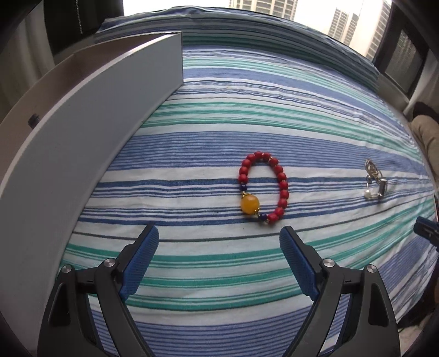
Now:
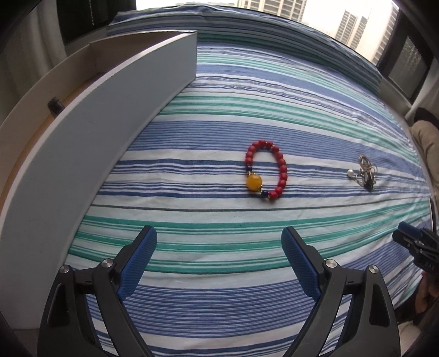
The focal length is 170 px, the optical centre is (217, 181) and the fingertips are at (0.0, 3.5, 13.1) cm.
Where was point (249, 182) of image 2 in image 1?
[243, 205]
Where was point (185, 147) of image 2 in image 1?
[169, 164]
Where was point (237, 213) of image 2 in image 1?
[230, 242]
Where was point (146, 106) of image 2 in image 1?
[128, 116]
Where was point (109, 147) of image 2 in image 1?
[88, 165]
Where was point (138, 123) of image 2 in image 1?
[120, 137]
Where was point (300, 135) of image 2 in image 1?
[301, 142]
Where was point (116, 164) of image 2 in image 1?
[96, 186]
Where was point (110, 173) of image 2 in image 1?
[90, 197]
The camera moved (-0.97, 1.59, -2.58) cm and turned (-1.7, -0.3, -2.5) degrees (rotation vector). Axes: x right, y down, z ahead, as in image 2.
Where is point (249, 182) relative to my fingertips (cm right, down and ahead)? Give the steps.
Same point in image 1: (243, 205)
Lens distortion: small
Without the rotation = (243, 205) rotated by (1.7, 0.3, 2.5) degrees = (243, 201)
Disparity in y = 201 - 182 = 19 px
Pixels from centre = 201 - 181 = 20 px
Depth = (focal length * move down - pixels from centre * move ahead) / disparity = (170 * 1.59 - 20 * (-2.58)) / 19 = (270.3 - (-51.6)) / 19 = 321.9 / 19 = 16.9 cm
Right of the camera = (x - centre x) * depth / focal length = (249 - 217) * 16.9 / 170 = 3.2 cm
Down from the camera = (y - centre y) * depth / focal length = (182 - 181) * 16.9 / 170 = 0.1 cm
From the fingertips = (right, down, depth) - fingertips = (3.2, 0.1, 16.9) - (0.0, 3.5, 13.1) = (3.2, -3.4, 3.8) cm
Between the fingers? no
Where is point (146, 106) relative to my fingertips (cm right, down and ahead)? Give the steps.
Same point in image 1: (128, 116)
Lens distortion: too large to triangulate
Estimated depth ≈ 18.2 cm
Right of the camera ≈ -8.9 cm
Down from the camera ≈ -9.4 cm
From the fingertips = (right, down, depth) - fingertips = (-8.9, -9.4, 18.2) - (0.0, 3.5, 13.1) = (-8.9, -12.9, 5.1) cm
Between the fingers? no
